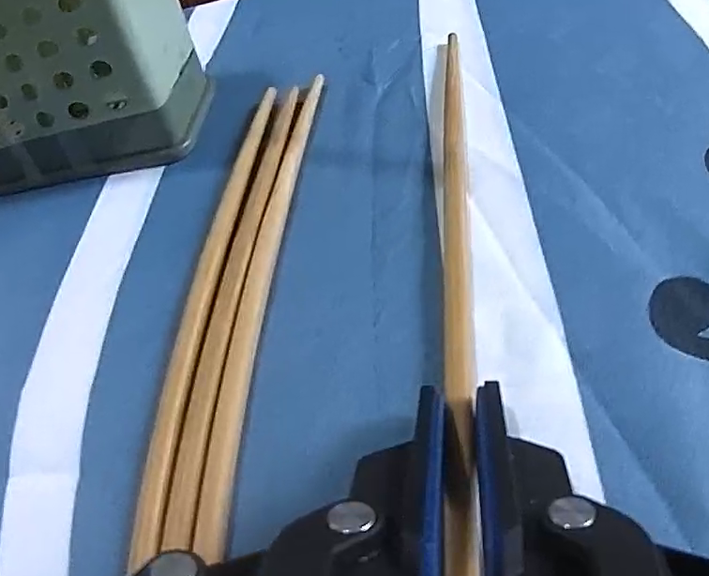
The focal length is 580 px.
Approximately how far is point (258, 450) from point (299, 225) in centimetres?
7.3

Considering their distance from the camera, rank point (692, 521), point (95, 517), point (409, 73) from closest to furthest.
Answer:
point (692, 521) → point (95, 517) → point (409, 73)

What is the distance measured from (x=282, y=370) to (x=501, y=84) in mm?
137

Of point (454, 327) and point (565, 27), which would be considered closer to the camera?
point (454, 327)

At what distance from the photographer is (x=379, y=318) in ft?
0.498

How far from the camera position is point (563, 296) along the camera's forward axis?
0.473ft

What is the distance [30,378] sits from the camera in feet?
0.536

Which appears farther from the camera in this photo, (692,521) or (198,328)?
(198,328)

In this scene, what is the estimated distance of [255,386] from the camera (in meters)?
0.147

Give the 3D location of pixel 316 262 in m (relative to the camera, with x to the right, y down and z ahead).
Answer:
(-0.011, -0.007, 0.168)

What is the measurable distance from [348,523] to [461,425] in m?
0.054

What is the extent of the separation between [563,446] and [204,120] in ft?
0.610

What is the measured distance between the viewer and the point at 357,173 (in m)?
0.189

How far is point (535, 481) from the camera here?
83 millimetres

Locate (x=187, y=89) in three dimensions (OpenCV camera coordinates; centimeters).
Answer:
(-7.0, -7.8, 21.8)

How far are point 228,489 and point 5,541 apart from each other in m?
0.076

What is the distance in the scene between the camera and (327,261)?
0.549 ft

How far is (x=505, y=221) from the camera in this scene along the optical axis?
164 millimetres

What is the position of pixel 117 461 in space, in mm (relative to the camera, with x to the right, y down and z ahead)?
(-65, 46, 140)

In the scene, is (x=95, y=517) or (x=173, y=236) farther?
(x=173, y=236)

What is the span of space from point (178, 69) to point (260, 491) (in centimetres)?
16.2

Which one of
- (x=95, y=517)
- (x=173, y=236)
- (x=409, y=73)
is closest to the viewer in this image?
(x=95, y=517)

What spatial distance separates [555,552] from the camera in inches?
2.69
